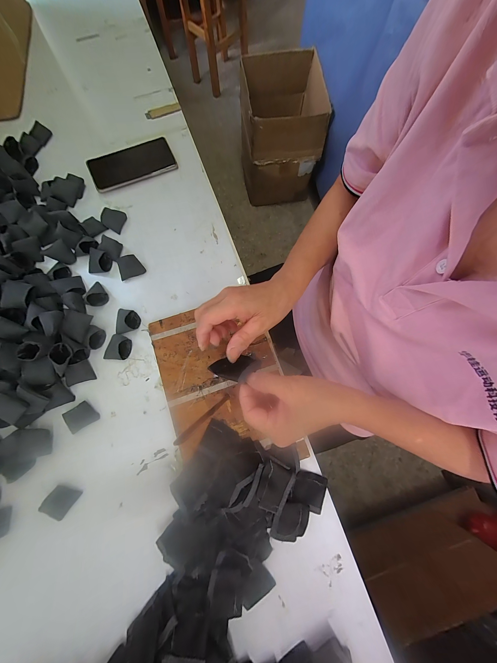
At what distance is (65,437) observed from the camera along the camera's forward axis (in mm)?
336

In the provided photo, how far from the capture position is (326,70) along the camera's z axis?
2.921ft

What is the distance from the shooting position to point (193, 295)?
1.279ft

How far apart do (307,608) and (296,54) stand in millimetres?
1699

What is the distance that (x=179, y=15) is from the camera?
1354 millimetres

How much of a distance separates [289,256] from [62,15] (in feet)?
2.69

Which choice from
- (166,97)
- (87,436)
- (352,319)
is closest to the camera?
(352,319)

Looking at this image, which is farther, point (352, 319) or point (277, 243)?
point (277, 243)

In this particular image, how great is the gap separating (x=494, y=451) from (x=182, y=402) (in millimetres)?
356

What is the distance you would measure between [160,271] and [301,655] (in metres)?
0.58

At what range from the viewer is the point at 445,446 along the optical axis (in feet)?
0.74

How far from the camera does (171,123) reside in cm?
48.0

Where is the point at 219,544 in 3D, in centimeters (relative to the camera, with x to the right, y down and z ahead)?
(-3.8, 28.1, 29.3)

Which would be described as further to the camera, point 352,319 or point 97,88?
point 97,88

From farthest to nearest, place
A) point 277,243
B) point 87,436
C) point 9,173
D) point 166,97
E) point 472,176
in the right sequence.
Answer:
point 277,243 → point 166,97 → point 9,173 → point 87,436 → point 472,176

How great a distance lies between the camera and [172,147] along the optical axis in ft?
1.50

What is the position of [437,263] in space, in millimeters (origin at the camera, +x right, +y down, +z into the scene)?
(160, -58, 188)

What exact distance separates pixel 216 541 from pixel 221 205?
1.42 metres

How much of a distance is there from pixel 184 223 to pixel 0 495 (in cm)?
51.2

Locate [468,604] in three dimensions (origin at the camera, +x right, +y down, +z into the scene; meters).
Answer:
(0.537, 0.667, 0.542)

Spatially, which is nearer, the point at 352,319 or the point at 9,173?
the point at 352,319

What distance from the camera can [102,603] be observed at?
0.30 m

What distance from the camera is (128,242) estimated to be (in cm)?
41.2
